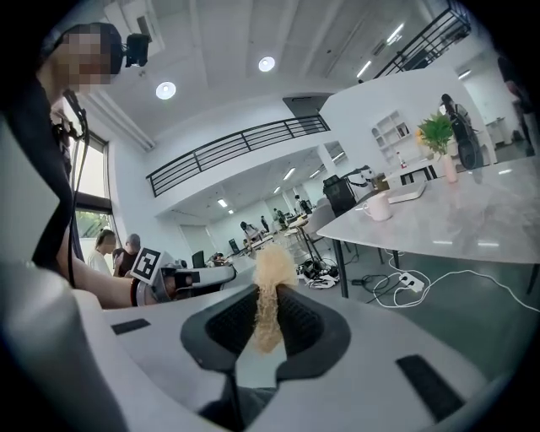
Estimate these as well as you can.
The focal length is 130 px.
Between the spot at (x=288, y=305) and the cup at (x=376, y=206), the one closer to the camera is the spot at (x=288, y=305).
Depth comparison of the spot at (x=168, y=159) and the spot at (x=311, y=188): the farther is the spot at (x=311, y=188).
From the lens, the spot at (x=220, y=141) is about 3.2 metres away.
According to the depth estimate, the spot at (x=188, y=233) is 4.2 metres from the camera.
